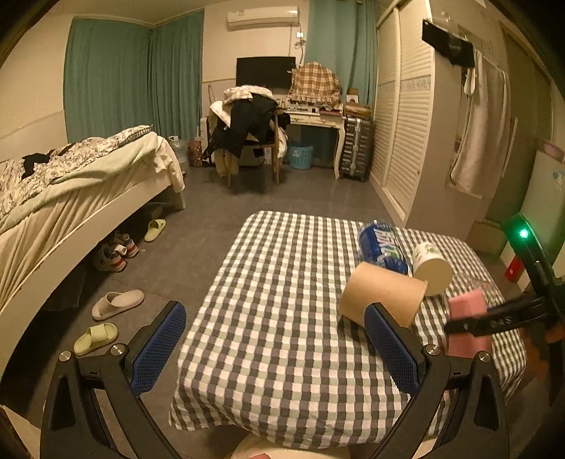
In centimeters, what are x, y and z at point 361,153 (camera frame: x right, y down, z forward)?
(93.3, -94.9, 206.3)

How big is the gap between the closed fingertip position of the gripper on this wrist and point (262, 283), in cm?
17.9

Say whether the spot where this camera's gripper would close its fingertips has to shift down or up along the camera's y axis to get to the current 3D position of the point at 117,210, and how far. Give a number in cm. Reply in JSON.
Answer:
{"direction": "up", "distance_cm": 20.2}

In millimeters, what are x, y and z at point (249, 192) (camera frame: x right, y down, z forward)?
(-220, -439, 1881)

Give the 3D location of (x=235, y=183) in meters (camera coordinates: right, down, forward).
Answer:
(-0.380, -0.586, 2.079)

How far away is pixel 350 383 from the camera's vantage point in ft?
0.602

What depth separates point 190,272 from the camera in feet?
3.439

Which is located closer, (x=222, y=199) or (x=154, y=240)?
(x=154, y=240)

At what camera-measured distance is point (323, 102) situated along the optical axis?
2.000 meters

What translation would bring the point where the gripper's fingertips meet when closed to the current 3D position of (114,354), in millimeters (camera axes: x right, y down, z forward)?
(-60, 8, -73)

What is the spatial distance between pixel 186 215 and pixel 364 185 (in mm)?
1791

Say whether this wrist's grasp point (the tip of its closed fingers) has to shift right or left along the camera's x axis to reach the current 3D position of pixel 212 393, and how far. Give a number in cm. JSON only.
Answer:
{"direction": "left", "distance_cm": 6.2}

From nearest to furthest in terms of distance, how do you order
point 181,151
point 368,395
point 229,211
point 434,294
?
point 368,395, point 434,294, point 229,211, point 181,151

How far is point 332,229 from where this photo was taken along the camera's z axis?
0.437 m

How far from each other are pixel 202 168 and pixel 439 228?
2539 mm

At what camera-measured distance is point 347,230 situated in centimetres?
43.6

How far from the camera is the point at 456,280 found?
1.014 ft

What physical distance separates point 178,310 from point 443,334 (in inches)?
12.99

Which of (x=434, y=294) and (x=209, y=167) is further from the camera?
(x=209, y=167)

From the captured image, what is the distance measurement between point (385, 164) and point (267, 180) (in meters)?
1.192

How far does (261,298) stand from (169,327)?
0.203 meters

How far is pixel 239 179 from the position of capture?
7.080ft

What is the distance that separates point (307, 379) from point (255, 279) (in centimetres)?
16.2

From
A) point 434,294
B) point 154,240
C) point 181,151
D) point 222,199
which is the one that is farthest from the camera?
point 181,151

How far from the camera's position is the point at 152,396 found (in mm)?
528

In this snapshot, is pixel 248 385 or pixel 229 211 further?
pixel 229 211

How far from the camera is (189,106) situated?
253.2cm
